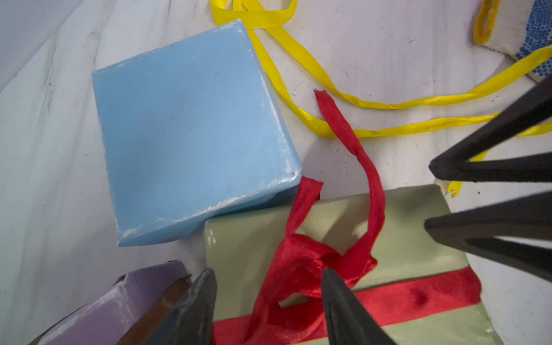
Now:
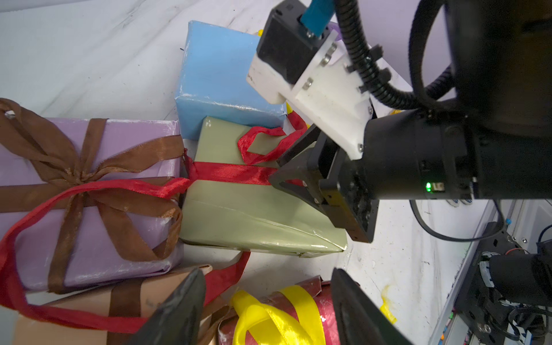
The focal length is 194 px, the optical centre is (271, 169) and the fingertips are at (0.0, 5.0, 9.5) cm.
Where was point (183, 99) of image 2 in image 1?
[129, 240]
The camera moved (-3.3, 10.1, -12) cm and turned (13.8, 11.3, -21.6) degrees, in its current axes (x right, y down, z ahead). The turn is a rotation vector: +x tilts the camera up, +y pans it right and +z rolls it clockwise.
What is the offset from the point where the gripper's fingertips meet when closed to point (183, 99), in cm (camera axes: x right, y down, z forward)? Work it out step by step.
In image 1: (129, 240)
Lens distortion: small
Corrected for the turn = (129, 240) rotated by (-13.8, -11.3, 21.6) degrees = (5, 232)
Shift in x = 5 − 183 = -178 px
Pixels from centre = 5 − 271 = -266 px
Depth = (focal length × move right − pixels from centre × move ahead) / shift = (194 × (-3.3) − (-266) × (-12)) / (-178) = (-640.2 − 3192) / (-178) = -3832.2 / (-178) = 21.5 cm
Right of the camera ≈ -9.8 cm
Down from the camera ≈ -7.2 cm
Offset = (right, down, depth) − fingertips = (-9.8, -7.2, 21.5) − (0.0, 5.0, 9.5) = (-9.8, -12.2, 12.0) cm
Between the fingers? no
